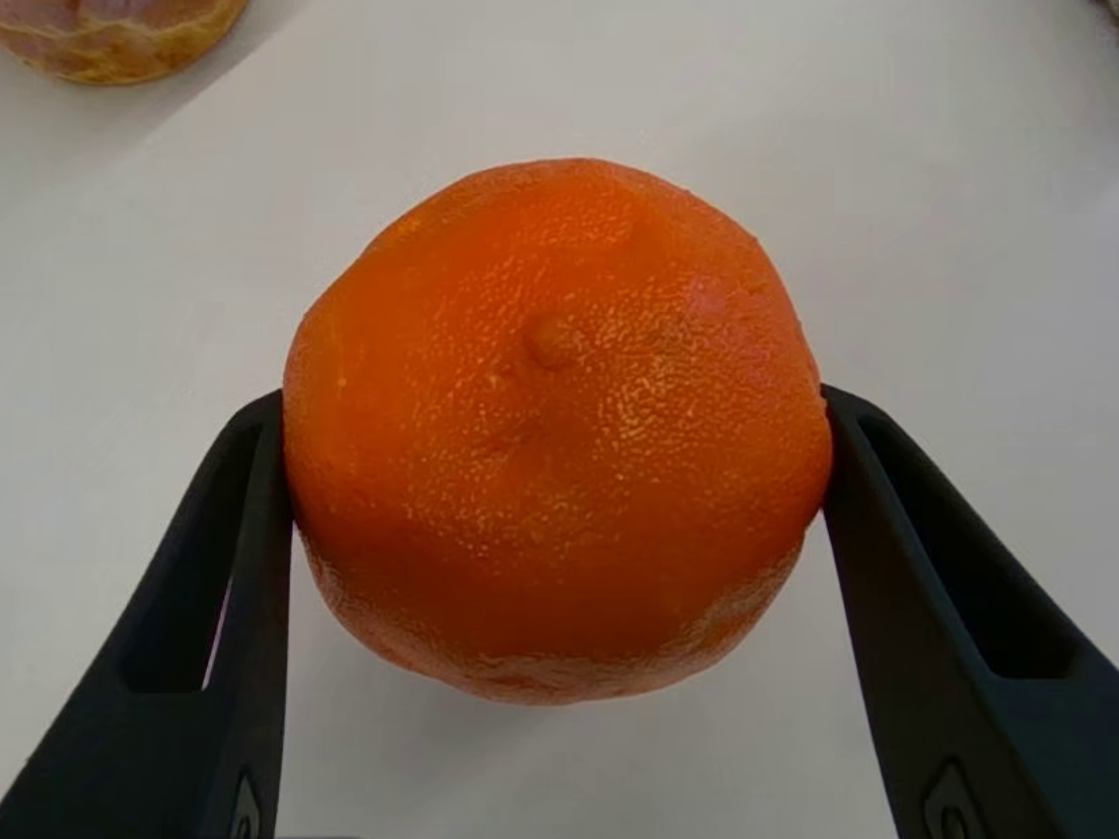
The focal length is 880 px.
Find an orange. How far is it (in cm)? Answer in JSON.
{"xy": [561, 433], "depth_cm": 8.8}
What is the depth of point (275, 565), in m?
0.10
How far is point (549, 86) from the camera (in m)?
0.20
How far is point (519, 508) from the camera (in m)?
0.09
